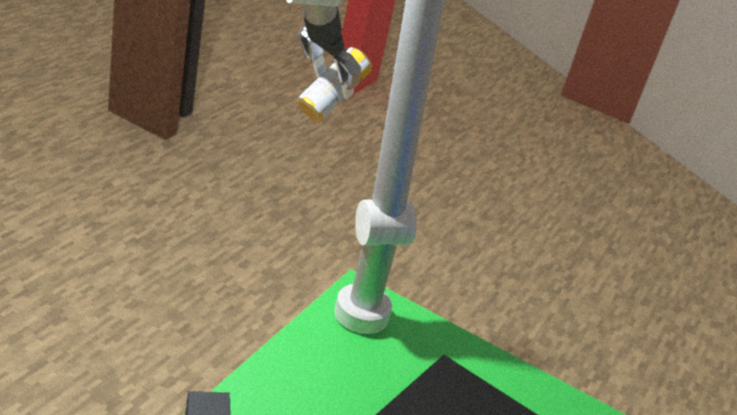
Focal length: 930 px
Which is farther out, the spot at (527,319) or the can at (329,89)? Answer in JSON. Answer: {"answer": "spot at (527,319)"}
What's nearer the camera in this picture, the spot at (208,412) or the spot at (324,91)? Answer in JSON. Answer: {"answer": "spot at (208,412)"}
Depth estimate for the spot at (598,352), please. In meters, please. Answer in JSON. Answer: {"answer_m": 2.58}
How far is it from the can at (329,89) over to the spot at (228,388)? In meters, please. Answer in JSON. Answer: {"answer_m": 0.53}
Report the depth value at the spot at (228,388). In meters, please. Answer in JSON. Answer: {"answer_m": 1.25}
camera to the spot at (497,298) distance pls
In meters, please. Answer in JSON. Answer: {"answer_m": 2.69}
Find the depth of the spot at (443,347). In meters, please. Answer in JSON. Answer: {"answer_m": 1.41}
